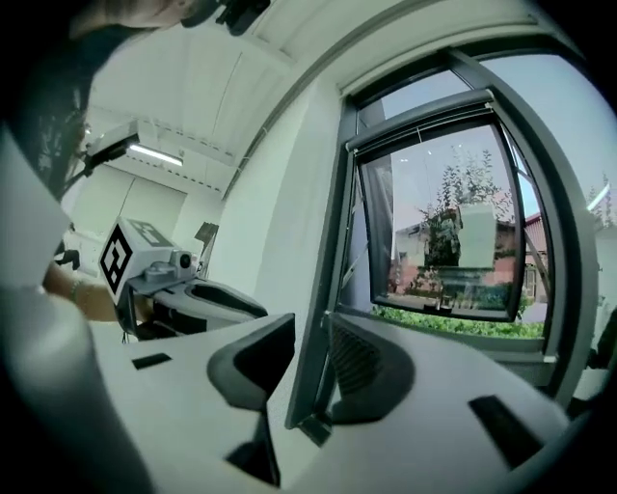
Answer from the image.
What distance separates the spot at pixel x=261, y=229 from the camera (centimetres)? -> 50.2 cm.
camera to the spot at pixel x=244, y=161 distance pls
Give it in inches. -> The spot at pixel x=244, y=161 sits about 85.7 in away.
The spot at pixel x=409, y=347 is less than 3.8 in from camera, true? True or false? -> true
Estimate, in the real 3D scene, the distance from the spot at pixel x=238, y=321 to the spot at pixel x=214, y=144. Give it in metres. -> It's about 2.956 m.
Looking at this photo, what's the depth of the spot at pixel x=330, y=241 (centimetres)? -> Depth: 58.8 cm.
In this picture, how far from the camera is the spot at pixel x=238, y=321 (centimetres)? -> The camera is 10.9 cm from the spot at pixel x=238, y=321.
